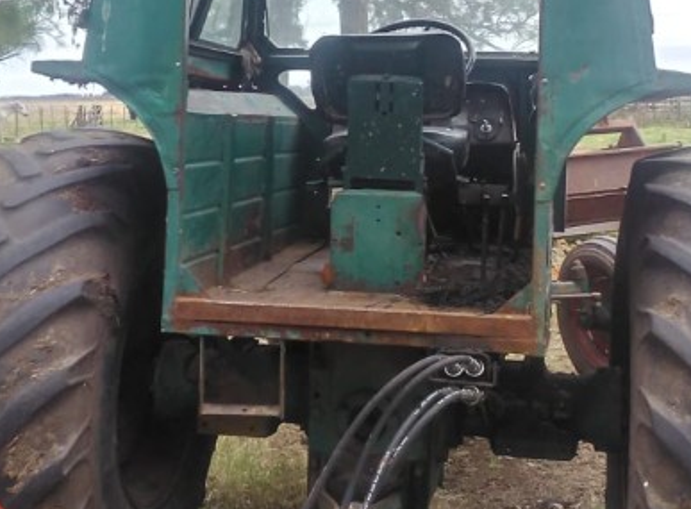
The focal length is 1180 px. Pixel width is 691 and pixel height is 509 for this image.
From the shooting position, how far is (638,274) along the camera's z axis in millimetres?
3004

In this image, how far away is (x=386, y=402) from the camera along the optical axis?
3.27 metres

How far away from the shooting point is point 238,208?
369cm

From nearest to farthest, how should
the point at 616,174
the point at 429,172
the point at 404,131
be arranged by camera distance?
the point at 404,131 < the point at 429,172 < the point at 616,174

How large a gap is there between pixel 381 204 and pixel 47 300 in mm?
998

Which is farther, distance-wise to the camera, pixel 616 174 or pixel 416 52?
pixel 616 174

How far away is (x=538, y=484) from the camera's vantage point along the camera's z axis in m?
4.98

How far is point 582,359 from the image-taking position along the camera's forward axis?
620 centimetres

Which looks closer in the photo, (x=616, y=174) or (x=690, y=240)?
(x=690, y=240)

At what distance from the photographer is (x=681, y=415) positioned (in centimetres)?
259

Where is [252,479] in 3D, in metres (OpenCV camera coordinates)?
(-0.37, 0.89, 4.78)

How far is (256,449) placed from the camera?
5193mm

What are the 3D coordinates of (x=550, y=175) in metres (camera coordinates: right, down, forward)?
(0.51, -0.19, 2.90)

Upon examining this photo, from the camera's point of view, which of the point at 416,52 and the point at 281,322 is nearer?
the point at 281,322

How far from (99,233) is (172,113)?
370 millimetres

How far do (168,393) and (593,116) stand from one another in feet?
4.90

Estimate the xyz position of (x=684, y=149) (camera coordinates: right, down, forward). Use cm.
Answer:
(101, -31, 350)

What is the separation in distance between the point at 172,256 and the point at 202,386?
0.42 meters

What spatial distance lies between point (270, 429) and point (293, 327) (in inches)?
17.6

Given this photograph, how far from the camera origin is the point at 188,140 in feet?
10.3

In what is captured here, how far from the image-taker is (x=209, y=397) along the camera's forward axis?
3.34m

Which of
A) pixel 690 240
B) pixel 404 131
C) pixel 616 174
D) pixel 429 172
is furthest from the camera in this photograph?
pixel 616 174

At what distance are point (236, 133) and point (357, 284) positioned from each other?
2.03ft
